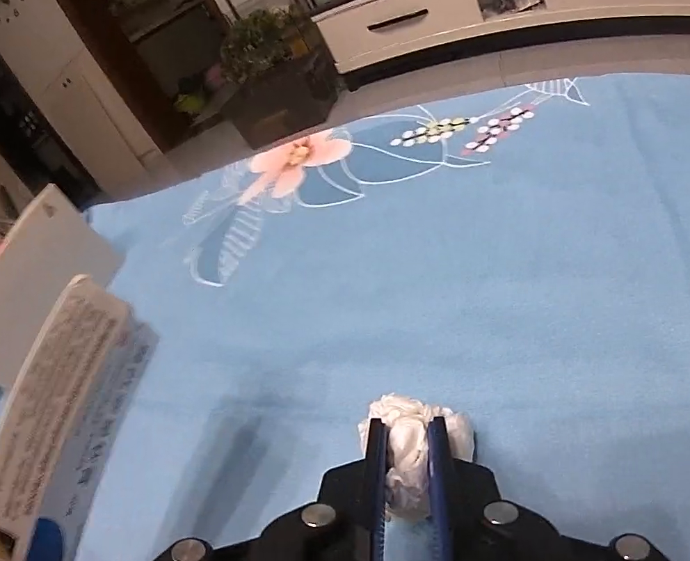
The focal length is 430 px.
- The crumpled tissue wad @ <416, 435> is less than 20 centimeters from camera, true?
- Yes
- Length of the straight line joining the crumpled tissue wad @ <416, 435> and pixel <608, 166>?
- Around 17.6 centimeters
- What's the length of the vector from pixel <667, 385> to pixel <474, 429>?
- Around 7.1 centimeters
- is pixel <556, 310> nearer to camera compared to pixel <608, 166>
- Yes
